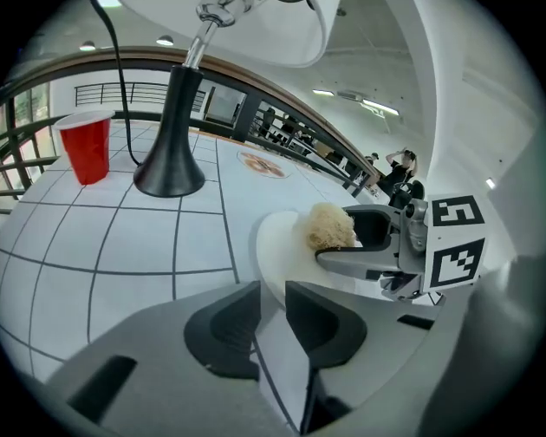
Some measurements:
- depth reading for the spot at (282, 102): 424 mm
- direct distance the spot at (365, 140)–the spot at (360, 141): 158 mm
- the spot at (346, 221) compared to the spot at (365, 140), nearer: the spot at (346, 221)
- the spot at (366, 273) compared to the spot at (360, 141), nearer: the spot at (366, 273)
